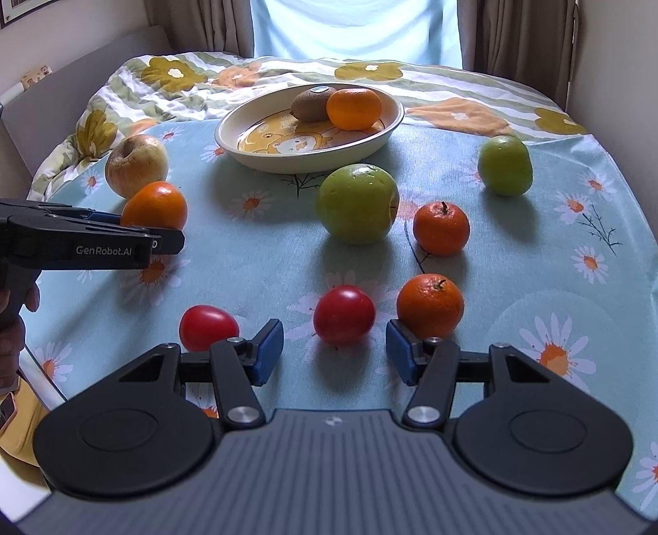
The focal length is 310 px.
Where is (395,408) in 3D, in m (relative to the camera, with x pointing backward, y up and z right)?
(-0.138, -0.077, 0.031)

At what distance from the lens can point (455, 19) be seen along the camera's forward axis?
1.064m

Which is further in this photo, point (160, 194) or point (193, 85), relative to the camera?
point (193, 85)

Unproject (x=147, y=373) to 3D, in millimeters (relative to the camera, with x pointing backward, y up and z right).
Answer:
(-74, -35, -55)

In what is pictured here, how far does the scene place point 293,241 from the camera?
0.221 meters

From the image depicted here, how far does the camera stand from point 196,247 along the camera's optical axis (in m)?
0.227

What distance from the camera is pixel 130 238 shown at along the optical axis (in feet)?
0.437

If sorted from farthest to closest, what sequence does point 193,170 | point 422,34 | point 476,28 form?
point 422,34 → point 476,28 → point 193,170

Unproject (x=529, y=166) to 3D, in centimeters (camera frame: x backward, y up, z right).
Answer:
(-20.6, 7.1, 16.1)

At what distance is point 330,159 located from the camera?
243 millimetres

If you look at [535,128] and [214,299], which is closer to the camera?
[214,299]

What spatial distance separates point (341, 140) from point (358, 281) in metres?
0.173

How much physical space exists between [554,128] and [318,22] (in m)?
1.263

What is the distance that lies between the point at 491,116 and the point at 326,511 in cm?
92.0

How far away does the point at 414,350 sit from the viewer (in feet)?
0.327

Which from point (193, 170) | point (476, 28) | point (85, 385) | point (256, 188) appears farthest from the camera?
point (476, 28)

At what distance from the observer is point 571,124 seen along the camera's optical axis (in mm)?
688

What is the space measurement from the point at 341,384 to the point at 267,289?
7.9 cm

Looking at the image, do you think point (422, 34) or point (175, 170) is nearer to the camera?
point (175, 170)

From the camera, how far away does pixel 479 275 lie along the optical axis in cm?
18.7

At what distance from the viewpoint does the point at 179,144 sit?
1.196 feet

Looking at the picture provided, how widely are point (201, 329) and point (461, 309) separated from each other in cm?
13.8

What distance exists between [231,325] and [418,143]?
10.10 inches
